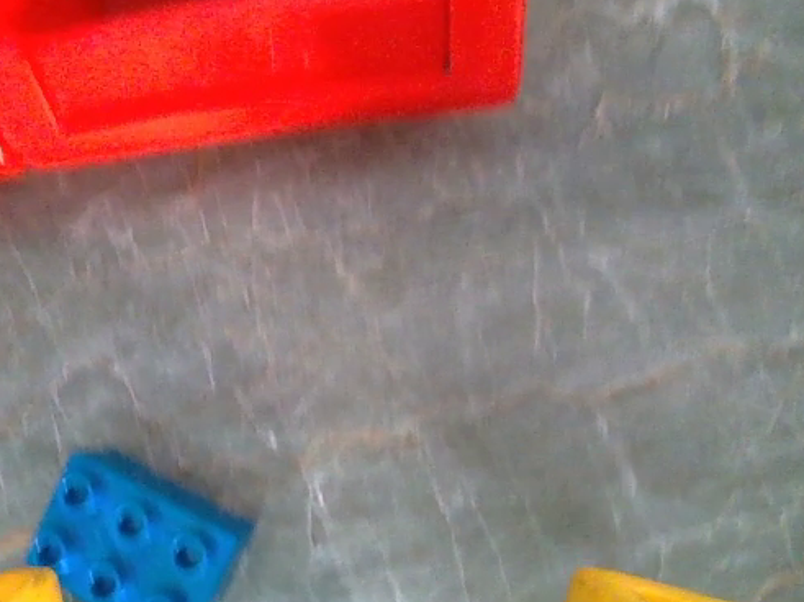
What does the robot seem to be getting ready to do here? Probably picking up a toy block
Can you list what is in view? A blue studded block, part of a red plastic-looking object and yellow gripper tips are over a grey, streaked surface.
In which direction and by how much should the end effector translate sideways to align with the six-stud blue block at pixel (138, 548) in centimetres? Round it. Left by 4 centimetres
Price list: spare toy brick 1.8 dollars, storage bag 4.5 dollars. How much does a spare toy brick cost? 1.8 dollars
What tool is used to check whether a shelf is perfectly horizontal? A spirit level
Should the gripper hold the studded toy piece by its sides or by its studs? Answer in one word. Sides
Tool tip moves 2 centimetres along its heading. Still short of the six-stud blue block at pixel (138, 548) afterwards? Yes
